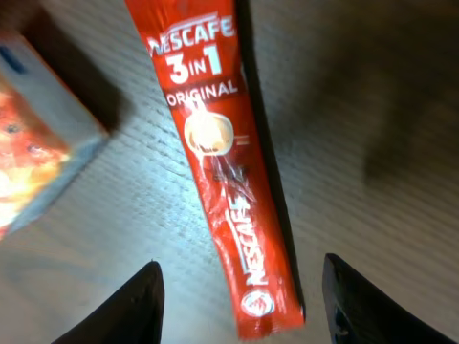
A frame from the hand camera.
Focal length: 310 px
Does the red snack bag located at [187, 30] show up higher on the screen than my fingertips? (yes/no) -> Yes.
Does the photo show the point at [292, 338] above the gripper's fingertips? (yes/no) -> No.
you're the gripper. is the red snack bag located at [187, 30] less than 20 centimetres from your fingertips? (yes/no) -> Yes.
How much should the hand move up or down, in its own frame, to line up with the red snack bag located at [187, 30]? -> Up 7.1 centimetres.
